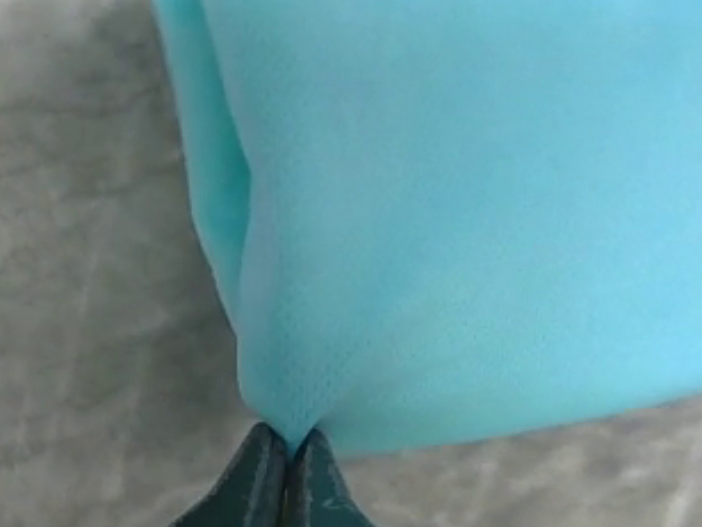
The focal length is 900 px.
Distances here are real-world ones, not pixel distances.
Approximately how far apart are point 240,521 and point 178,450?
9.9cm

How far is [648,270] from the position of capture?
0.639 ft

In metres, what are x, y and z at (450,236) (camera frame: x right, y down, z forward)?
(0.019, -0.005, 0.170)

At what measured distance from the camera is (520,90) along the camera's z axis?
180mm

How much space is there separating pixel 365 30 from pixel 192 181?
0.146 ft

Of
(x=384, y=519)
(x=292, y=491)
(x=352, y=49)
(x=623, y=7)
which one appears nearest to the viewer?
(x=292, y=491)

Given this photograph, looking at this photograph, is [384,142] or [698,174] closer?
[384,142]

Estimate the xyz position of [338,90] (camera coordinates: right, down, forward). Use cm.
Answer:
(-0.2, -3.1, 16.4)

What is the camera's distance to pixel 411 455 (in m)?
0.223

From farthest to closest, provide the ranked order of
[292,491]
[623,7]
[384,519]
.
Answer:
[384,519] → [623,7] → [292,491]

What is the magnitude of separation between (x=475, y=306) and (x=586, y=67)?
0.056 m

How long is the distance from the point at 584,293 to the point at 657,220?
0.027 meters

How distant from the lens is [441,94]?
0.172m

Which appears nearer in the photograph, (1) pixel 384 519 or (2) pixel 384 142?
(2) pixel 384 142

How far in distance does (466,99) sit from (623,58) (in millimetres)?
40

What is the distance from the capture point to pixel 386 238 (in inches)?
6.42

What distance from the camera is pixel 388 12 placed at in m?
0.168

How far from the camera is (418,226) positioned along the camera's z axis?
16.7cm

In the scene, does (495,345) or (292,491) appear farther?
(495,345)

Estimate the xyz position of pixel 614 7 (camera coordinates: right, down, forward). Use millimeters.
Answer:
(54, -52, 189)

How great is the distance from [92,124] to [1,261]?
0.031 m

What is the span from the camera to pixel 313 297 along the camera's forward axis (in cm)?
15.3

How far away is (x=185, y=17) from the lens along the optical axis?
0.169 meters
